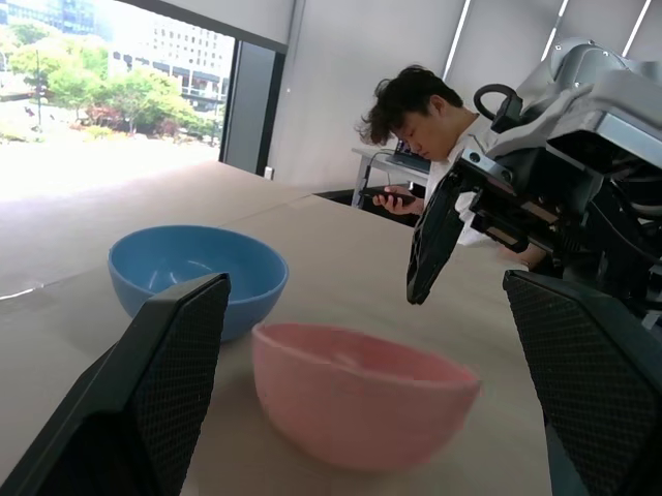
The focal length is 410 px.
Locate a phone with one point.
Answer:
(385, 195)

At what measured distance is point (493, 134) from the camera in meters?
0.245

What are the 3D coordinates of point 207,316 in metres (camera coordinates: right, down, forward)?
(-0.027, 0.015, 0.086)

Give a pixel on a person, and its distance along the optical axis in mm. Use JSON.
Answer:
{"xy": [419, 118], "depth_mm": 948}

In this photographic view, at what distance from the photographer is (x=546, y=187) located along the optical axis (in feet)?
0.675

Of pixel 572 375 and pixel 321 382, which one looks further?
pixel 321 382

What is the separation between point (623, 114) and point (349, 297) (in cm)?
30.9

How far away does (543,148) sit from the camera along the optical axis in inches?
7.92

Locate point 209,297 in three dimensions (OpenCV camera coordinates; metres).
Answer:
(-0.026, 0.011, 0.086)

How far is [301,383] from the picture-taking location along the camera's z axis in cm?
19.8

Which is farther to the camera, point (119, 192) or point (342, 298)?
point (119, 192)

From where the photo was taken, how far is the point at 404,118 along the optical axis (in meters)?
0.950

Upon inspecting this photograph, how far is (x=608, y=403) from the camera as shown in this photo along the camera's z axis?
0.064 m

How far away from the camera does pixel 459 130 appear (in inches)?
37.07

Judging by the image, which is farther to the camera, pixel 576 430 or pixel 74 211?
pixel 74 211

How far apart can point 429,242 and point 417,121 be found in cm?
78.2

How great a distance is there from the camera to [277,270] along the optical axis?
0.327 m

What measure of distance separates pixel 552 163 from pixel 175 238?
0.297 meters

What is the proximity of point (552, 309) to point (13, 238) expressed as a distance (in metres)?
0.469
